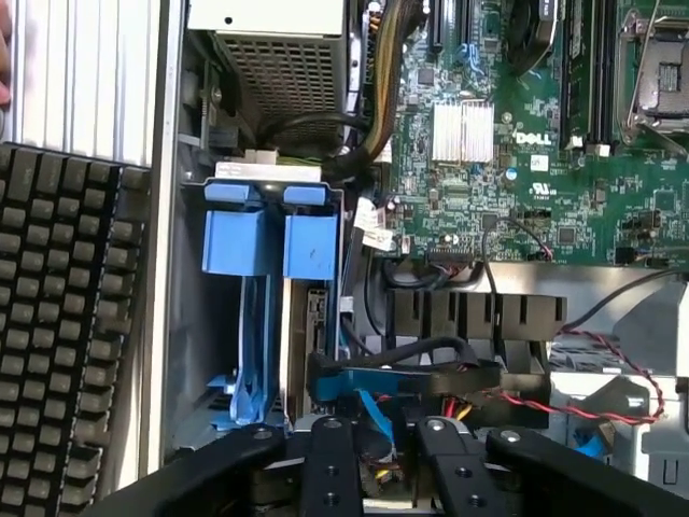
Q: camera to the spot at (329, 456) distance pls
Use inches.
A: 3.6 in from the camera.
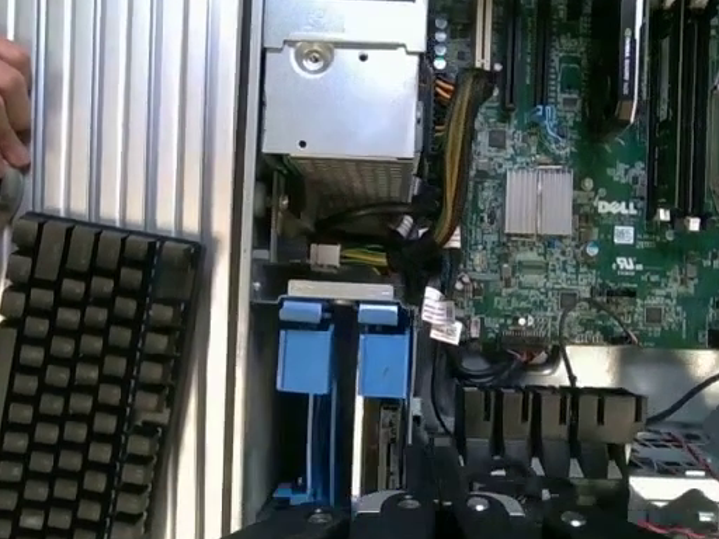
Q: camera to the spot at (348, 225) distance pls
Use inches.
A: 13.8 in from the camera.
